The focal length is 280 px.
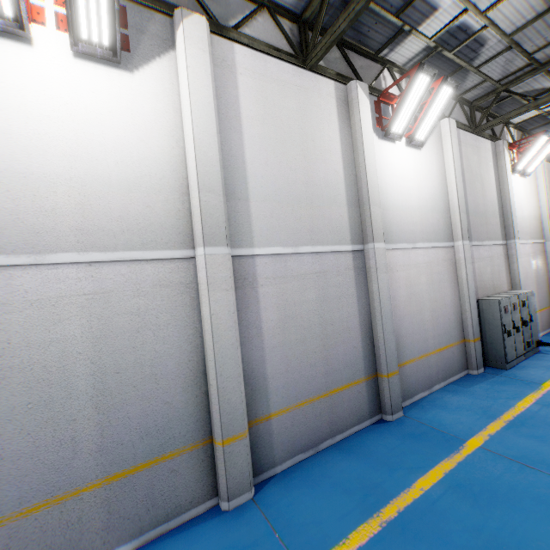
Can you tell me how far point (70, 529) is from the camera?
347 centimetres

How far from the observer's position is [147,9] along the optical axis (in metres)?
4.39

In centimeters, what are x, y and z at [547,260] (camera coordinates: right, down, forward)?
(1253, -65, 1262)

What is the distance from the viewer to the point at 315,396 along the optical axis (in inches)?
219

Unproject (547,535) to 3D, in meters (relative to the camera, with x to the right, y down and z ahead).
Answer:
(3.39, 3.24, 3.42)

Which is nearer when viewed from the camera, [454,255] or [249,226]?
[249,226]

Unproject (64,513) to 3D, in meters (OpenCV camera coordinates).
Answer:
(-2.65, 3.00, 3.46)

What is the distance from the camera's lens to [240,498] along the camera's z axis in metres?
4.38

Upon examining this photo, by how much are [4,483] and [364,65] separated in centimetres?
1033

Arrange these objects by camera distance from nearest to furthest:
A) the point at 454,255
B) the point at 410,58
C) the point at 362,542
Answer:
the point at 362,542 → the point at 410,58 → the point at 454,255

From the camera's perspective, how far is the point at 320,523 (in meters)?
3.90

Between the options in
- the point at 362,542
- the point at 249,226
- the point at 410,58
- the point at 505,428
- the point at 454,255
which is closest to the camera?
the point at 362,542

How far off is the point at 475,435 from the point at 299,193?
6.03m

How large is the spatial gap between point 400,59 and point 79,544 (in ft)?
38.8

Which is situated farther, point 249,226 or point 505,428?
point 505,428

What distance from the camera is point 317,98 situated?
6.12 m

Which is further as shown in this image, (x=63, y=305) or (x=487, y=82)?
(x=487, y=82)

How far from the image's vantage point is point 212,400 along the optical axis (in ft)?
14.2

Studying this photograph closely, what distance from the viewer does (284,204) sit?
18.0 ft

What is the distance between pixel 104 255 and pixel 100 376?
1.66 meters

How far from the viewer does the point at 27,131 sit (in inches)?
139

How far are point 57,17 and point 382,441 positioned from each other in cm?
886

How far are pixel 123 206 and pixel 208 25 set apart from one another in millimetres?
3533
